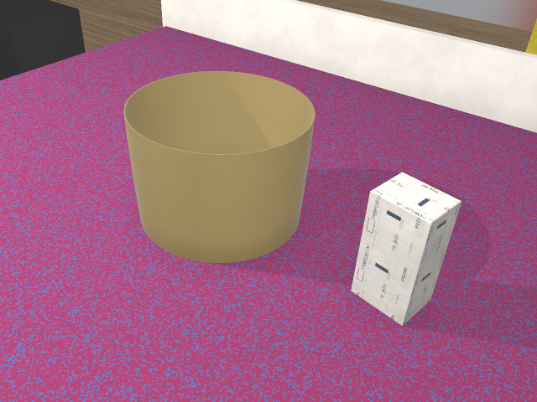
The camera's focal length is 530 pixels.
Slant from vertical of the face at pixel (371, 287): 0°
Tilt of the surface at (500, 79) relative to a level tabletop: 90°
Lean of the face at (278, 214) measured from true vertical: 3°
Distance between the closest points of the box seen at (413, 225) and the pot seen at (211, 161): 9.9 centimeters
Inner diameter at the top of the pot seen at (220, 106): 21.2 centimeters
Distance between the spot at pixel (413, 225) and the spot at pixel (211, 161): 20.1 centimeters
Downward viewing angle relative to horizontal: 35°
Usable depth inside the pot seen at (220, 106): 13.9 centimeters
